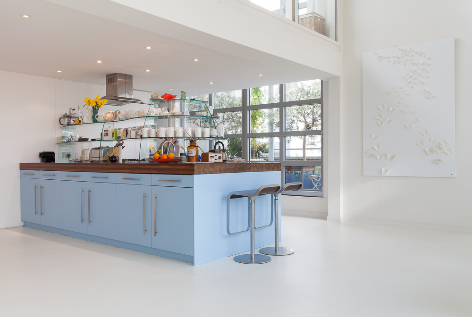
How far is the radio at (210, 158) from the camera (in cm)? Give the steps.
Opposite edges: (201, 157), (222, 157)
Physical size ≈ 22.8 cm
Apparent size = 222 - 201 = 21 px
Focal length ≈ 370 px
Distance = focal length · physical size / apparent size = 370 · 22.8 / 21 = 401.7 cm
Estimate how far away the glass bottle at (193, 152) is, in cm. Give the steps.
Opposite edges: (192, 139), (193, 161)
Physical size ≈ 23.2 cm
Apparent size = √((193 - 192)² + (161 - 139)²) = 22 px
Distance = focal length · physical size / apparent size = 370 · 23.2 / 22 = 390.2 cm
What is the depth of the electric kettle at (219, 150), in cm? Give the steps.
Opposite edges: (209, 150), (226, 161)
Physical size ≈ 23.3 cm
Apparent size = √((226 - 209)² + (161 - 150)²) = 20 px
Distance = focal length · physical size / apparent size = 370 · 23.3 / 20 = 431.1 cm
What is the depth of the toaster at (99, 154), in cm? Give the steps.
Opposite edges: (89, 150), (108, 150)
Physical size ≈ 26.4 cm
Apparent size = 108 - 89 = 19 px
Distance = focal length · physical size / apparent size = 370 · 26.4 / 19 = 514.1 cm
